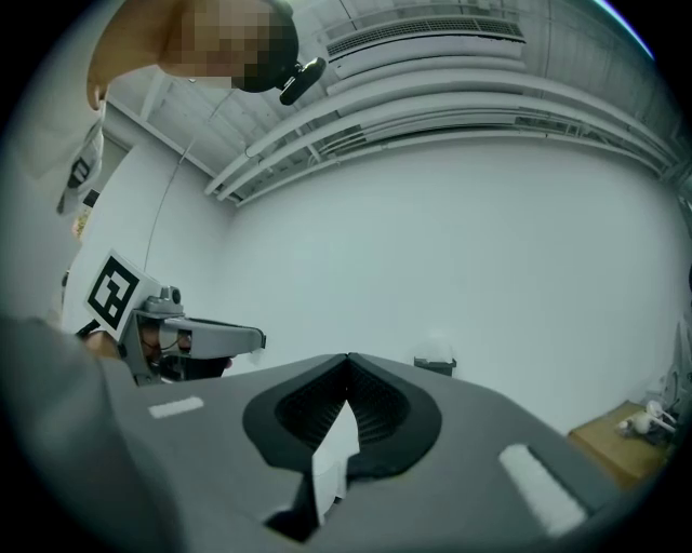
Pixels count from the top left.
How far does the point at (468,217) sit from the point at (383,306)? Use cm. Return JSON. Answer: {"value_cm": 66.2}
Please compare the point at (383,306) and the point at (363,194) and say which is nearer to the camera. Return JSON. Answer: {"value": "point at (383,306)"}
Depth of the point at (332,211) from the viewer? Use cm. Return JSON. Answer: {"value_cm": 114.7}
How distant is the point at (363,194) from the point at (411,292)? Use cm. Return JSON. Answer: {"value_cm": 74.6}
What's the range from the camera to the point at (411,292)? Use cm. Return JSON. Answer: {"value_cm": 74.6}
